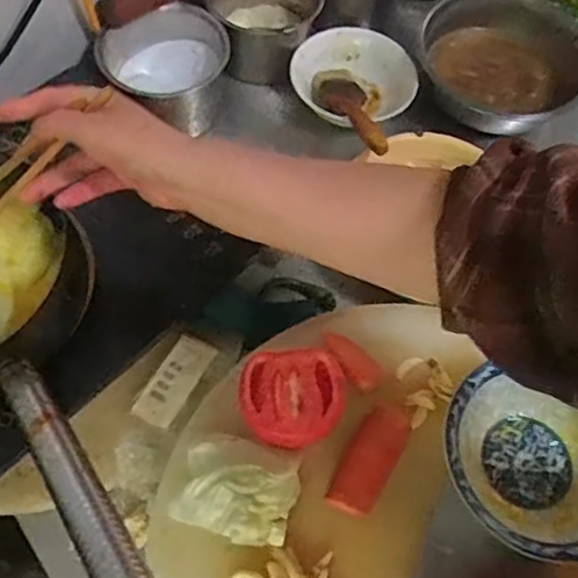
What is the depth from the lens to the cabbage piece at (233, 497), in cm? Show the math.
Edge pixels: (183, 466), (296, 504)
Real size across the view ≈ 8.9 cm
Size in pixels = √((296 − 183)² + (504 − 466)²) = 119 px
Focal length ≈ 660 px
Depth = focal length × real size / size in pixels = 660 × 8.9 / 119 = 49.4 cm
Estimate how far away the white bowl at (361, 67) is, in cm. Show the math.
Edge pixels: (289, 76), (418, 76)
Real size across the view ≈ 14.9 cm
Size in pixels = 418 − 289 = 129 px
Depth = focal length × real size / size in pixels = 660 × 14.9 / 129 = 76.2 cm
